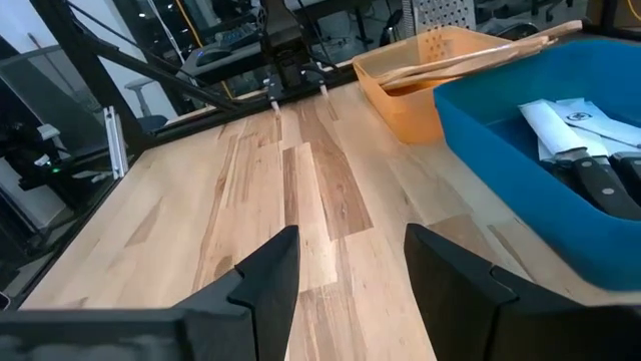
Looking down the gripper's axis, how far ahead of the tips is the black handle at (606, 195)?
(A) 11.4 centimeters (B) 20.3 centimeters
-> A
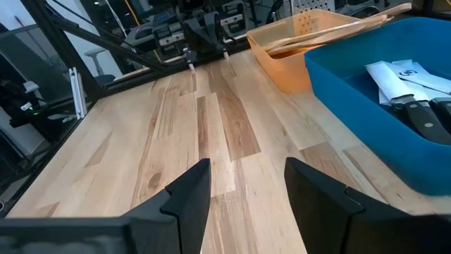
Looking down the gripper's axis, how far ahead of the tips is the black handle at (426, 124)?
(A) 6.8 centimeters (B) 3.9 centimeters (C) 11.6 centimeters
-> C
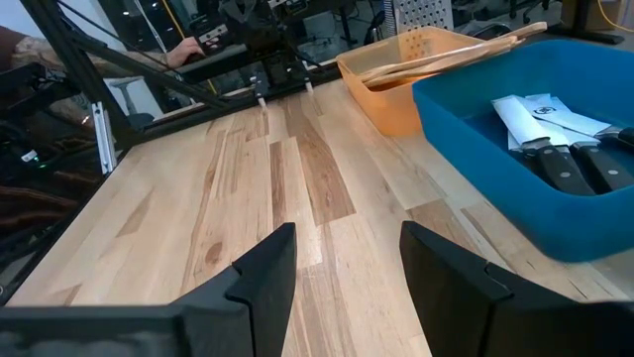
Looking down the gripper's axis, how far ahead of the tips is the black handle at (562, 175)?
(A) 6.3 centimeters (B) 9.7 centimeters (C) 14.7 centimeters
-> C
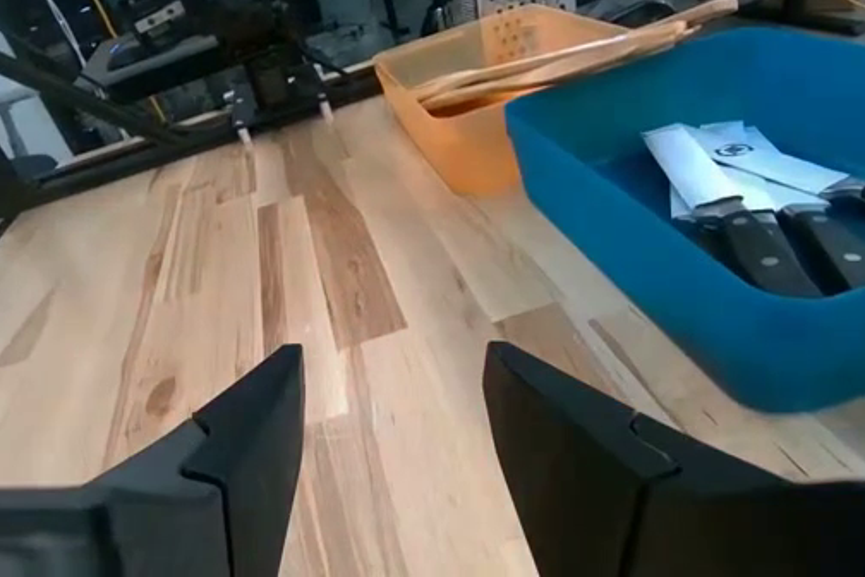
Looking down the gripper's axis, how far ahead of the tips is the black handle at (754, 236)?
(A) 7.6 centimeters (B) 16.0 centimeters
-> B
